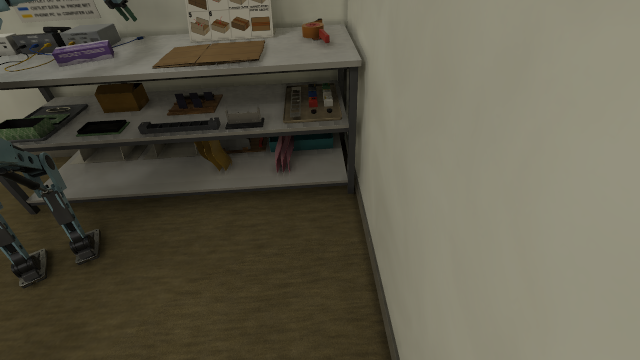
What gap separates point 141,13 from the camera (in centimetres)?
160.0

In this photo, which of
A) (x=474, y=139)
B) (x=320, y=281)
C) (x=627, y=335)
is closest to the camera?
(x=627, y=335)

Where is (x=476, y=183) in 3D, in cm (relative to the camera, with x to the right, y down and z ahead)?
(22.4, 0.5, 42.6)

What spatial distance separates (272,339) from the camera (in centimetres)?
109.4

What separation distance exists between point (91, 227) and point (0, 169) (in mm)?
631

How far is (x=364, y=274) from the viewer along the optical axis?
1286 mm

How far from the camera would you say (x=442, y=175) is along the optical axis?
21.24 inches

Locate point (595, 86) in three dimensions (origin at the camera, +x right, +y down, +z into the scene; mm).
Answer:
(220, -75, 238)

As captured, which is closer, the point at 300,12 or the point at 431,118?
the point at 431,118

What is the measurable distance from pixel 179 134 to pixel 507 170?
4.585 ft

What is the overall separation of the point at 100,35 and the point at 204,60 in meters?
0.663

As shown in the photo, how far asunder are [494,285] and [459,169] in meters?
0.175

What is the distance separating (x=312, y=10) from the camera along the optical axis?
1.630m

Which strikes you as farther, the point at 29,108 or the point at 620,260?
the point at 29,108

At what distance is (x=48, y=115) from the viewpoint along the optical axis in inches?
63.25

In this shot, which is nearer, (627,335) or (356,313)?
(627,335)

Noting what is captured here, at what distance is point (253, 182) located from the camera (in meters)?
1.648

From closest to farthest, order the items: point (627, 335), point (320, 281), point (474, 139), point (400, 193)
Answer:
point (627, 335)
point (474, 139)
point (400, 193)
point (320, 281)

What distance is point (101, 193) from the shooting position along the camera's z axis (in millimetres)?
1633

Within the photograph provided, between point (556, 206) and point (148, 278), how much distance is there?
148.6 cm

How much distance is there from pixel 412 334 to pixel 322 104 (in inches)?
45.62

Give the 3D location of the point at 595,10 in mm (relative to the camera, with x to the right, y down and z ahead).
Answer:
(217, -133, 234)

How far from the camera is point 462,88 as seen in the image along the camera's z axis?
1.470 feet
